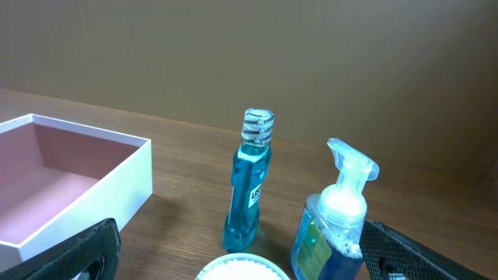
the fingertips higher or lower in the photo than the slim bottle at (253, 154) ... lower
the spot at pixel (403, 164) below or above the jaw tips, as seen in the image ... above
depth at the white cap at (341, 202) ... 22 cm
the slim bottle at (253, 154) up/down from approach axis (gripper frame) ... 5 cm down
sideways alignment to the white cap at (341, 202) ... 8 cm right
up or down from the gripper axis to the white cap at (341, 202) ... down
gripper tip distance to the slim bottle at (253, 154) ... 17 cm
